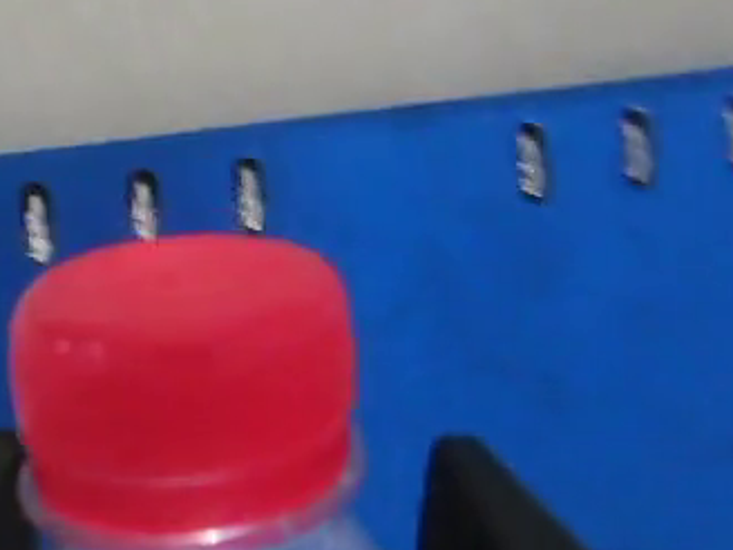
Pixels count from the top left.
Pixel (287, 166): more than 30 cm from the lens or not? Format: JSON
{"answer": false}

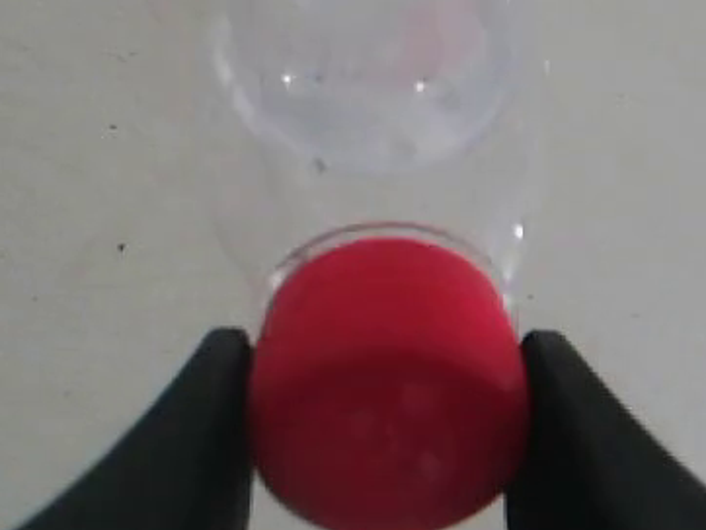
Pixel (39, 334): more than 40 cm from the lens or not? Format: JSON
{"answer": false}

